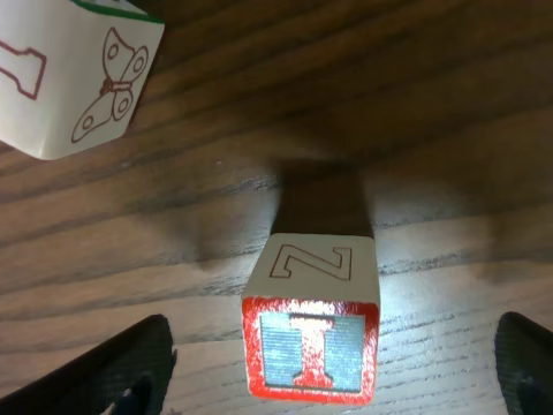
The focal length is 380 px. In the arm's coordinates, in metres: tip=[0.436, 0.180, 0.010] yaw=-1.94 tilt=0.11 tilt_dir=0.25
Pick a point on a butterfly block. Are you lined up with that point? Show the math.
Butterfly block: at (61, 69)
Where the gripper would land: (327, 343)
Error right in the image ≈ -0.046 m
Error up in the image ≈ 0.065 m
Image right, in the arm's axes = (cos(yaw), sin(yaw)) = (cos(-1.94), sin(-1.94)) = (-0.361, -0.933)
Image up, in the arm's axes = (-sin(yaw), cos(yaw)) = (0.933, -0.361)
Move = error right * image right + error up * image up = -0.046 * (-0.361, -0.933) + 0.065 * (0.933, -0.361) = (0.077, 0.019) m
Goal = tip + move = (0.436, 0.180) + (0.077, 0.019) = (0.513, 0.199) m
Length of the move = sqrt(0.077^2 + 0.019^2) = 0.079 m
Lined up (within 0.02 m)? 0.079 >= 0.02, so no
